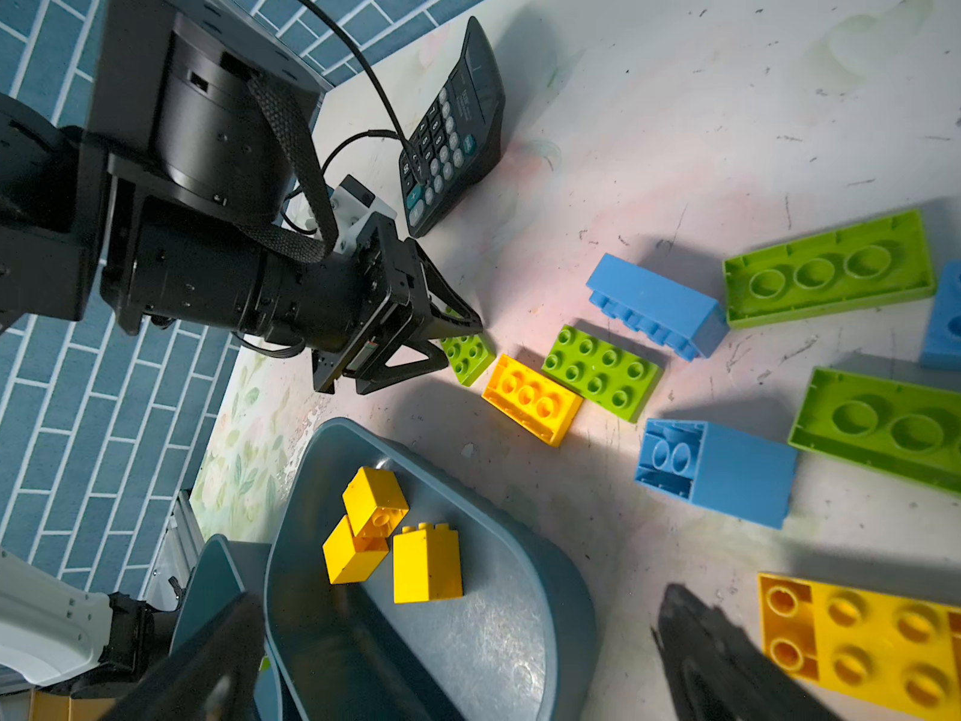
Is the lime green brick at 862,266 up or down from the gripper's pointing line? Go up.
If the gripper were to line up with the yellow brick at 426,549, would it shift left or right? Left, that's it.
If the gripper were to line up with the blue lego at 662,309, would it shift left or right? Right, that's it.
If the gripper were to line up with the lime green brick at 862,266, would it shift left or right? Right, that's it.
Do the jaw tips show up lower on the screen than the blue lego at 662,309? Yes.
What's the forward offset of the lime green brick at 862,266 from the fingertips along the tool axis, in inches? 4.1 inches or so.
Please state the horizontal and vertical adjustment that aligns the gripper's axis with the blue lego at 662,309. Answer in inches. It's 4.0 inches right and 1.1 inches up.
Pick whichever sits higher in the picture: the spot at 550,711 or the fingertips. In the picture, the fingertips appear higher than the spot at 550,711.
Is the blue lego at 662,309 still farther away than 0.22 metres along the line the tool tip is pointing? No
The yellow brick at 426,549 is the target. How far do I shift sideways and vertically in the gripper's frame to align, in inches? Go 0.5 inches left and 4.7 inches down.
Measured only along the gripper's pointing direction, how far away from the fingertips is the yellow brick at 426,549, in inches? 4.8 inches from the fingertips.
